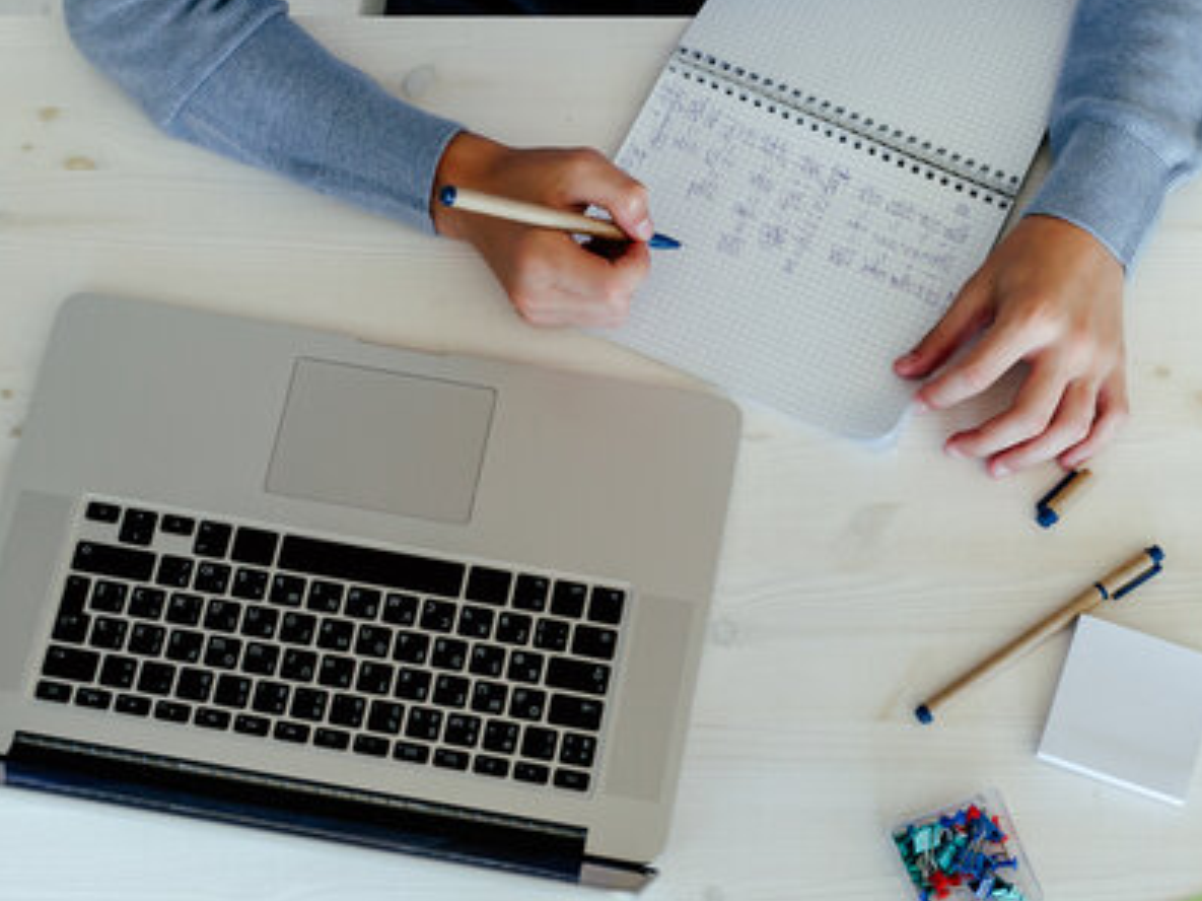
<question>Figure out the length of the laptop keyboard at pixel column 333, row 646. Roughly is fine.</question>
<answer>About 275 mm.</answer>
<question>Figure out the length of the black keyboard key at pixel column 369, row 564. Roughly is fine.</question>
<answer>About 91 mm.</answer>
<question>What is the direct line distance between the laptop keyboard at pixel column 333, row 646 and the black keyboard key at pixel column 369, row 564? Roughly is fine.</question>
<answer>About 45 mm.</answer>
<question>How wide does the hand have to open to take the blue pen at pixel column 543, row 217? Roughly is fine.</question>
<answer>About 9 mm.</answer>
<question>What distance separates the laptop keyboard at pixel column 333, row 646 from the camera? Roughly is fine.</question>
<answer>About 871 mm.</answer>
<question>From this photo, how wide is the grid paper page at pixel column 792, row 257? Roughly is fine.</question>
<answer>About 192 mm.</answer>
